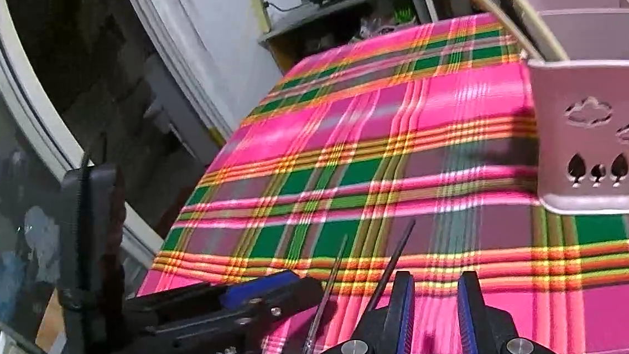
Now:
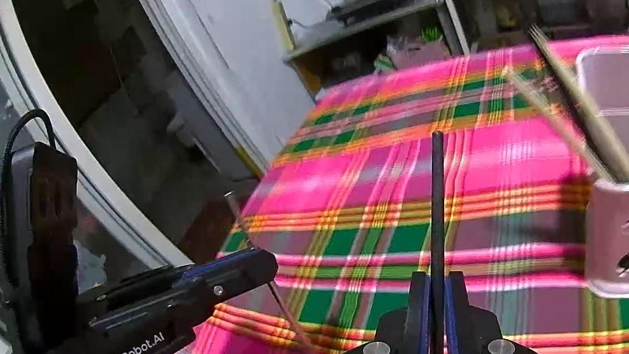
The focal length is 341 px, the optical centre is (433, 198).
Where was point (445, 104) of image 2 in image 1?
[406, 60]
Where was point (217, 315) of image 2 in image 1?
[175, 264]
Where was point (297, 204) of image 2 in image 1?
[259, 155]
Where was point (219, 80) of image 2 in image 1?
[195, 59]
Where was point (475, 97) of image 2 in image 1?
[436, 52]
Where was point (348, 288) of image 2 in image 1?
[299, 222]
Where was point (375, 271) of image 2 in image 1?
[326, 203]
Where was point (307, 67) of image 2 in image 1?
[281, 49]
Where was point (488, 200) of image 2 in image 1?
[441, 133]
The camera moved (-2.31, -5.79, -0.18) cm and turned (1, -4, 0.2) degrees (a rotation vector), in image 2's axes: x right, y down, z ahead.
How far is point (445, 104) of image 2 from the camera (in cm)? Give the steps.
Match in image 1: (406, 60)
Lens distortion: too large to triangulate
Depth ≈ 47.2 cm
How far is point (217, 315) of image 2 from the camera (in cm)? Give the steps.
Match in image 1: (175, 264)
Lens distortion: too large to triangulate
Depth ≈ 33.9 cm
